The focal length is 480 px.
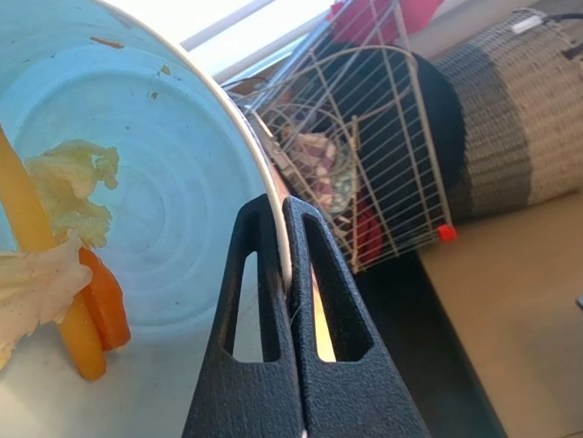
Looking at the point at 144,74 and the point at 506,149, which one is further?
the point at 506,149

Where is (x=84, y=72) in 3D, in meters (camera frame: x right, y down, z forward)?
(-0.062, -0.044, 0.140)

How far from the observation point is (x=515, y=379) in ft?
2.739

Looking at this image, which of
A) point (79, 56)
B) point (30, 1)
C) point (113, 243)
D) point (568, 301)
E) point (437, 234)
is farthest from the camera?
point (437, 234)

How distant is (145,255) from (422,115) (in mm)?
886

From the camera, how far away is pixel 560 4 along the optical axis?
117.5 cm

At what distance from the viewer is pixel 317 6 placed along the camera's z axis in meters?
1.243

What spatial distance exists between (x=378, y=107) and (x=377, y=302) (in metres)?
0.428

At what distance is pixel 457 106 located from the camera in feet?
3.181

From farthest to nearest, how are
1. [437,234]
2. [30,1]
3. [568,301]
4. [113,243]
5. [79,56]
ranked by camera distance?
[437,234] → [568,301] → [113,243] → [79,56] → [30,1]

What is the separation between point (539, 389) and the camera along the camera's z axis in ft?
2.627

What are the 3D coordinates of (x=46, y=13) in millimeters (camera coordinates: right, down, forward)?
(-60, -50, 113)

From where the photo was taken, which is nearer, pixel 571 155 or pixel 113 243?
pixel 113 243

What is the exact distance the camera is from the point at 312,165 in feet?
3.411

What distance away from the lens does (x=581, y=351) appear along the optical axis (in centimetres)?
81.8

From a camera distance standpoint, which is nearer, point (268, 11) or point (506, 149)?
point (506, 149)

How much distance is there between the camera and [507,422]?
0.785 meters

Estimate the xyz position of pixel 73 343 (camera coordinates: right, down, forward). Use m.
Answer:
(-0.072, 0.041, 0.152)

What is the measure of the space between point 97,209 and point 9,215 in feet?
0.093

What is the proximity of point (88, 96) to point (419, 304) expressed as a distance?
990 mm

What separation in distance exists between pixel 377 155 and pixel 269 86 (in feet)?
0.871

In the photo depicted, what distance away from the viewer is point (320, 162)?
103.7cm

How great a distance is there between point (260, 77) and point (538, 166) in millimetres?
692
